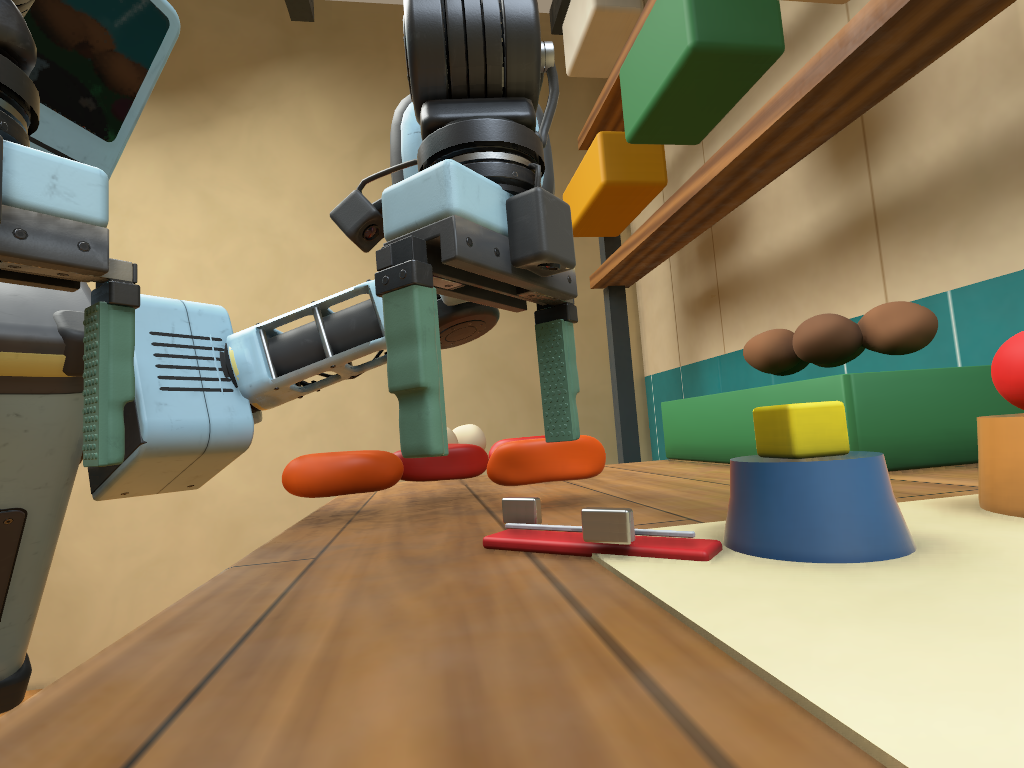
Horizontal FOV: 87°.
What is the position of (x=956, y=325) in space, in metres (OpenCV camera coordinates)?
(0.911, -0.120, 1.114)

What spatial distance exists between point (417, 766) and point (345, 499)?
2.072 ft

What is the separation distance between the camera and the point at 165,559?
2.262m

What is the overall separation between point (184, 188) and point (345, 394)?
116.1 centimetres

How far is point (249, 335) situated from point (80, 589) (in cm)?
236.5

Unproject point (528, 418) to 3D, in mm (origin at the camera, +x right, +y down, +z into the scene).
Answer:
(78, 163, 2565)

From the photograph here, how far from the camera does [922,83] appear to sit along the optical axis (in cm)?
115.8

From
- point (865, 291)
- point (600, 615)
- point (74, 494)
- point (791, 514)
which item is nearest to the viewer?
point (600, 615)

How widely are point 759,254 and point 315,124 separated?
2.053 metres

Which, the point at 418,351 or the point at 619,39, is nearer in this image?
the point at 418,351

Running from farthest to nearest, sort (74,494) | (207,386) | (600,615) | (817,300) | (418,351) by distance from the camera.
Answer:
1. (74,494)
2. (817,300)
3. (207,386)
4. (418,351)
5. (600,615)

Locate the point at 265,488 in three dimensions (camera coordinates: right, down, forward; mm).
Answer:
(-1066, 452, 2351)

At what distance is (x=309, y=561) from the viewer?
343mm

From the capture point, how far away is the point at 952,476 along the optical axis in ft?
1.710

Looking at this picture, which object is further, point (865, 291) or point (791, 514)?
point (865, 291)

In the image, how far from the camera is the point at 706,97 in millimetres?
1274

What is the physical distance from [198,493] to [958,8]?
268.2 centimetres

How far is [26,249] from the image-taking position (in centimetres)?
21.8

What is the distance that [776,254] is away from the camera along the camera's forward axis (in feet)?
5.427

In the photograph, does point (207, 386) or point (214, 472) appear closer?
point (207, 386)

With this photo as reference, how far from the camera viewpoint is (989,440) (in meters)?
0.332

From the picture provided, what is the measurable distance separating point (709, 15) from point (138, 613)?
2.801 metres

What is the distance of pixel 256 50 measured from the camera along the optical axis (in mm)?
2534
